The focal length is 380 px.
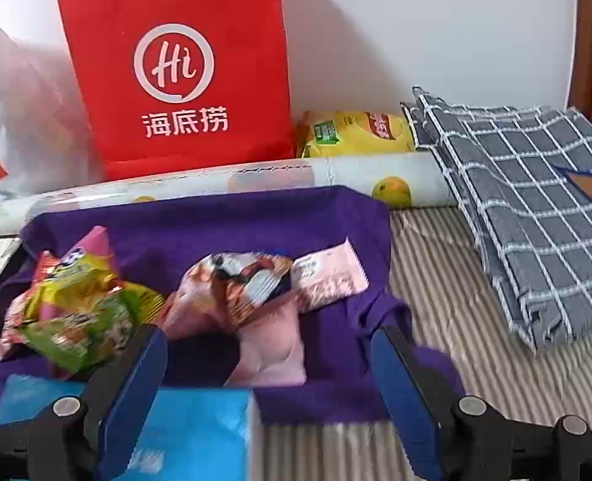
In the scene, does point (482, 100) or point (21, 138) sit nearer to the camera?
point (21, 138)

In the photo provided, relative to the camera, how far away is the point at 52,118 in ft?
1.210

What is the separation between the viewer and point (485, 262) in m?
0.287

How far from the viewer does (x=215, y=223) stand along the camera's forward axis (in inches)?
14.04

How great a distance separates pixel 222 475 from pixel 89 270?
171 mm

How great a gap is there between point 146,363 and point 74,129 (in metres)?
0.422

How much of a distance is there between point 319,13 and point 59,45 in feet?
1.186

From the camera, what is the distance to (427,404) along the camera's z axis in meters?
0.075

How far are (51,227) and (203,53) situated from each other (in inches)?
9.53

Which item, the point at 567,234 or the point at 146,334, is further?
the point at 567,234

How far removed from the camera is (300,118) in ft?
1.586

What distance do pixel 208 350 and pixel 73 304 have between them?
100 millimetres

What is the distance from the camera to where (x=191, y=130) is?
37.8 centimetres

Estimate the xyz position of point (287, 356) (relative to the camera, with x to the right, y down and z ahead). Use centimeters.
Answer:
(-0.5, 7.1, 22.3)

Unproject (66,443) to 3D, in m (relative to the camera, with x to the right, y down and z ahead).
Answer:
(-0.046, 0.042, 0.058)

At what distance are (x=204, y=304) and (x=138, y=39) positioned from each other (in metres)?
0.270

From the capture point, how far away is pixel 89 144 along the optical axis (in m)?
0.421

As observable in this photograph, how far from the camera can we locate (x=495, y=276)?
278 millimetres

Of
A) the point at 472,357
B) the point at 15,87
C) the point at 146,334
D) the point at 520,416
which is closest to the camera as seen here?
the point at 146,334

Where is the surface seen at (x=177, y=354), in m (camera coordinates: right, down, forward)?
(-0.082, 0.080, 0.248)

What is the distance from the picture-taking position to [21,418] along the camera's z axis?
0.484 ft

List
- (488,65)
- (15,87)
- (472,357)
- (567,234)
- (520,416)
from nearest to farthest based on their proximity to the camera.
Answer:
(520,416)
(472,357)
(567,234)
(15,87)
(488,65)

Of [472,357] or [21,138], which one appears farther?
[21,138]
